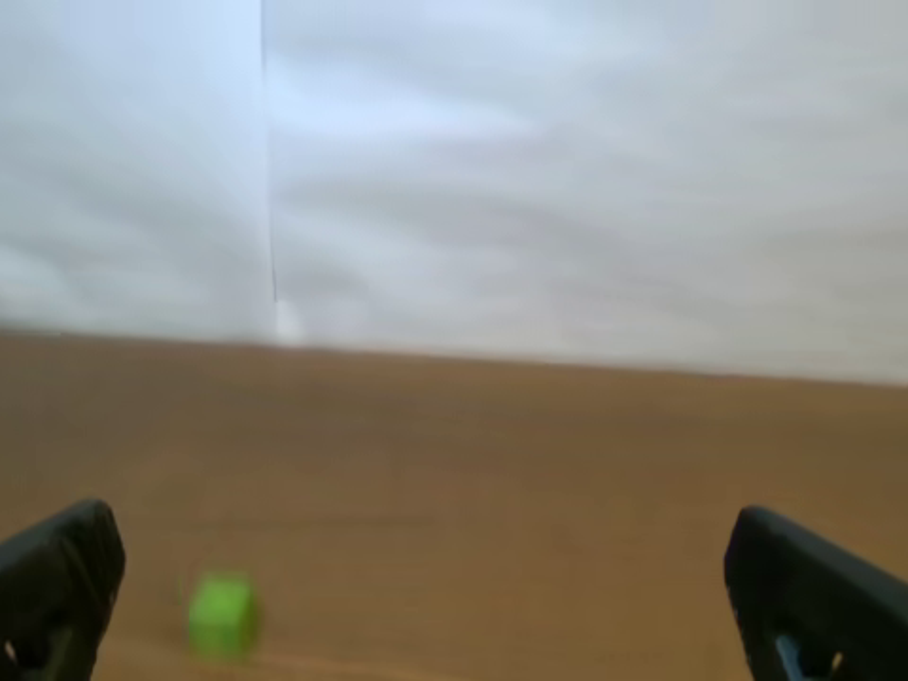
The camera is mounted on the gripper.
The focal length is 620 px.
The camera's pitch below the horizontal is 23 deg.
